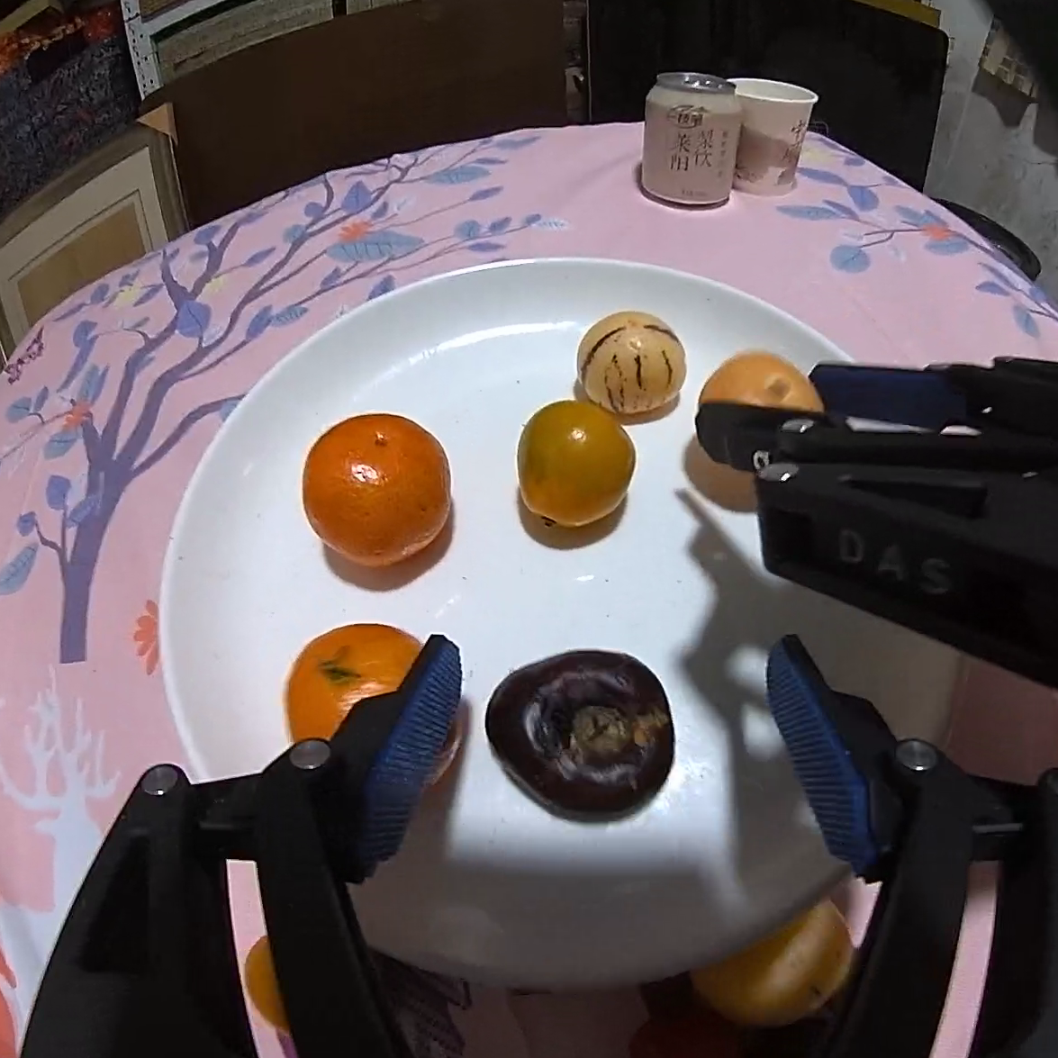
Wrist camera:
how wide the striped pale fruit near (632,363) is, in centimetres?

4 centimetres

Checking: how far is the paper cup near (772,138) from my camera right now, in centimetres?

32 centimetres

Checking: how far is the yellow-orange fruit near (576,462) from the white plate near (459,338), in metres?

0.10 metres

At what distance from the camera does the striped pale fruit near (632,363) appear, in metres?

0.19 metres

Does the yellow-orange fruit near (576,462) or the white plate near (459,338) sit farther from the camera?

the white plate

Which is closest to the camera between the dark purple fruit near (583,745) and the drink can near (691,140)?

the dark purple fruit

